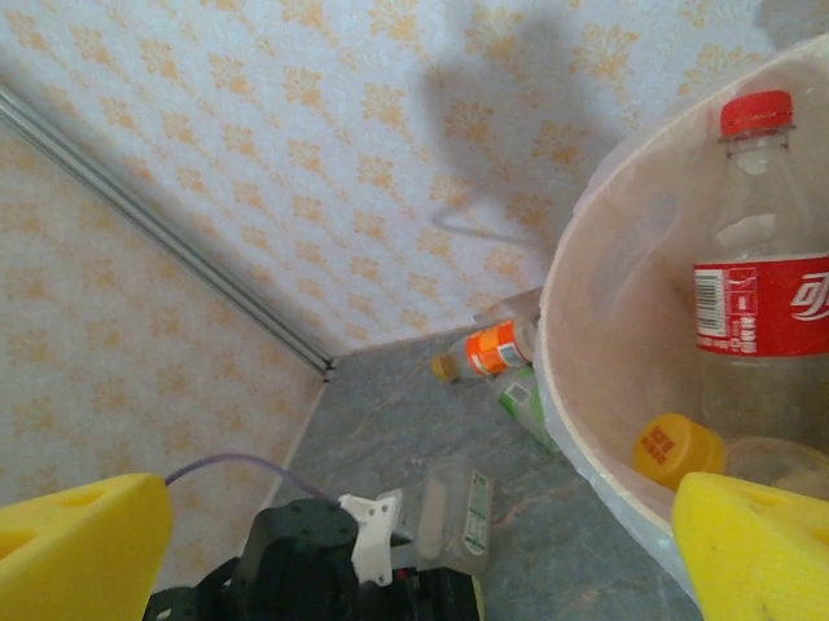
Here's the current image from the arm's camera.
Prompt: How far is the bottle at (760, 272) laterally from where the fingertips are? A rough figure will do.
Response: right: 16 cm

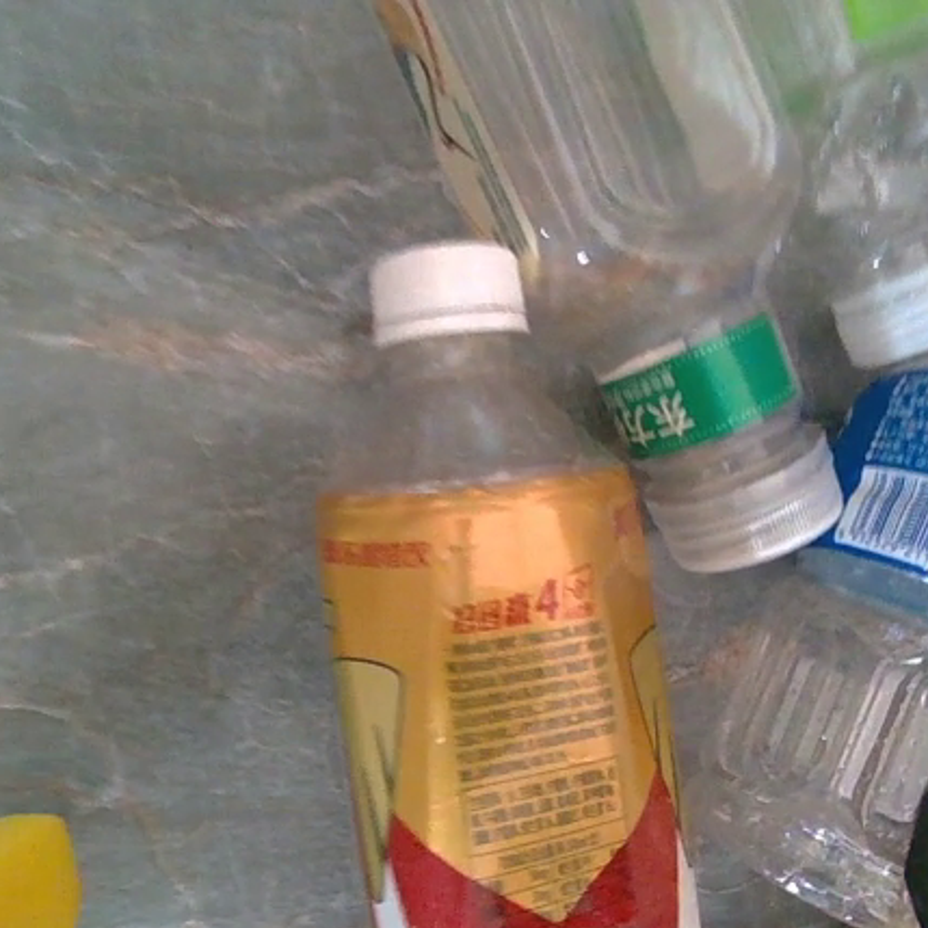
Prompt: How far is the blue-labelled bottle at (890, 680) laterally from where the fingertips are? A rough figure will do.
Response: right: 9 cm

